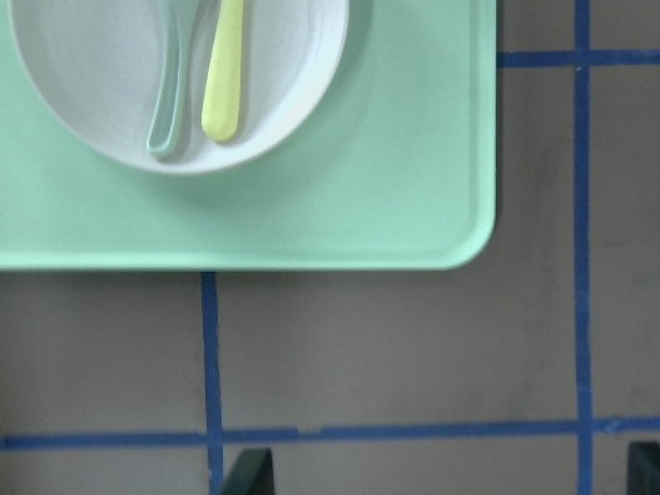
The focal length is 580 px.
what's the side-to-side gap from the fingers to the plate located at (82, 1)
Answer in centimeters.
Left 21.3 cm
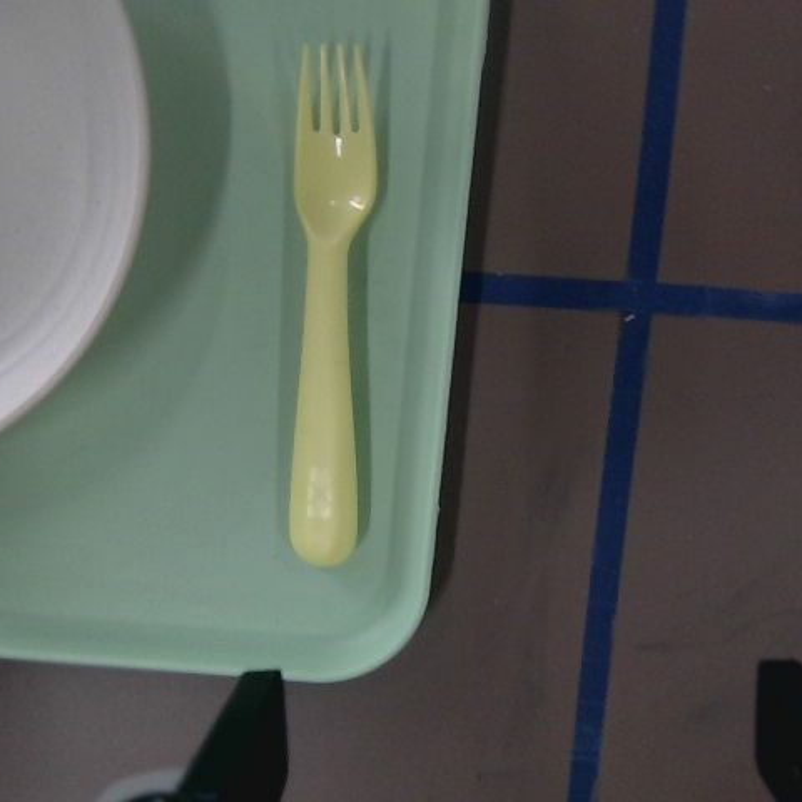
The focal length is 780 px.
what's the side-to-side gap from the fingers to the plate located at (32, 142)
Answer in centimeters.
Left 14.2 cm
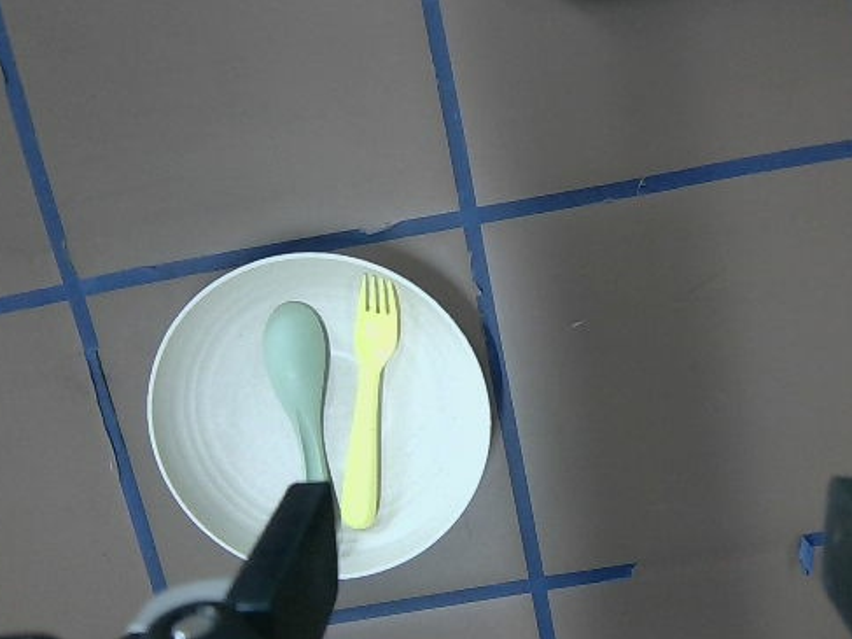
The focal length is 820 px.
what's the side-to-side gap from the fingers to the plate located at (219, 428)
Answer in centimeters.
Left 20.2 cm
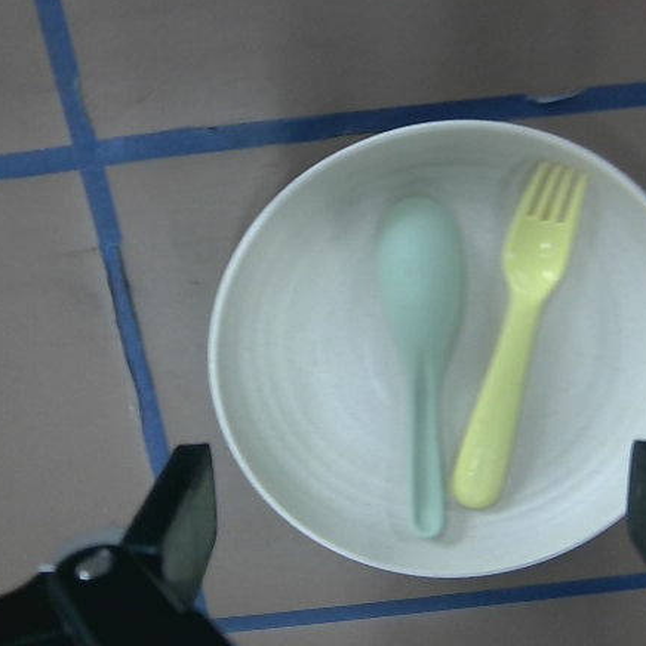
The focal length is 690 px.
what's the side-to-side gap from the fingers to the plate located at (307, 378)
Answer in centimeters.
Left 4.3 cm
